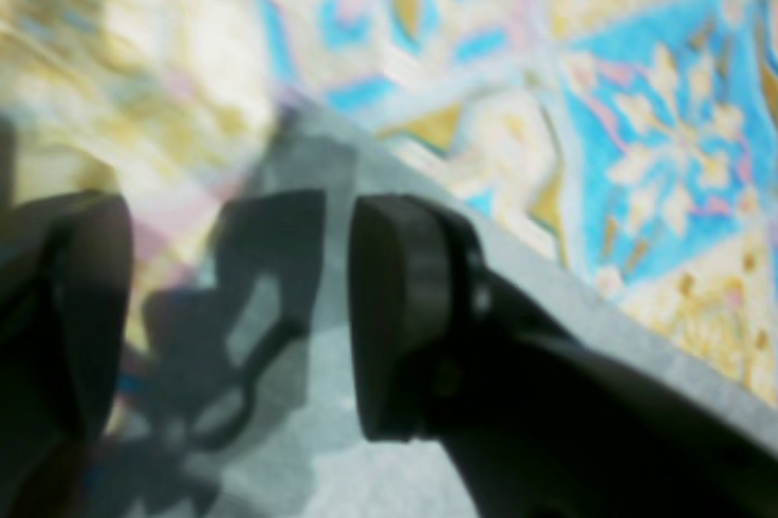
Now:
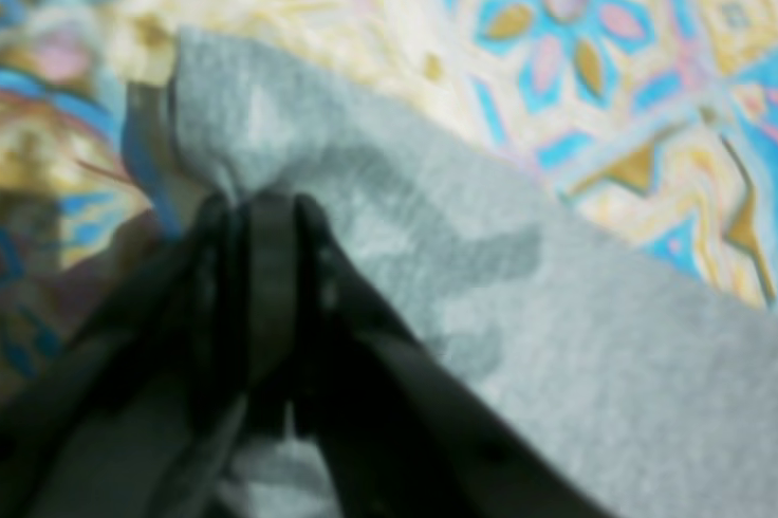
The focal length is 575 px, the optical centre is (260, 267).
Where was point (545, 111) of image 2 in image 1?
[347, 48]
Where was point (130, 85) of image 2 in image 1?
out of view
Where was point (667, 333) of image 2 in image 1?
hidden
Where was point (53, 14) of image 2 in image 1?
out of view
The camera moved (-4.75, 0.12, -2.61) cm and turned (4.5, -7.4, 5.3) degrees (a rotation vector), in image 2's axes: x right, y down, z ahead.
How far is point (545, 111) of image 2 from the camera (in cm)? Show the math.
In image 1: (347, 48)
Lens distortion: small
With the camera's turn undone = (347, 48) rotated by (-4.5, 7.4, -5.3) degrees = (403, 83)
Disparity in x = 403 - 545 = -142 px
Pixels from centre = 403 - 260 = 143 px
Depth = (focal length * move right - pixels from centre * move ahead) / disparity = (575 * (-4.75) - 143 * (-2.61)) / (-142) = (-2731.25 - (-373.23)) / (-142) = -2358.02 / (-142) = 16.6 cm
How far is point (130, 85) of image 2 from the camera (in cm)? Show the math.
In image 1: out of view, so can't triangulate
Depth ~ 13.9 cm
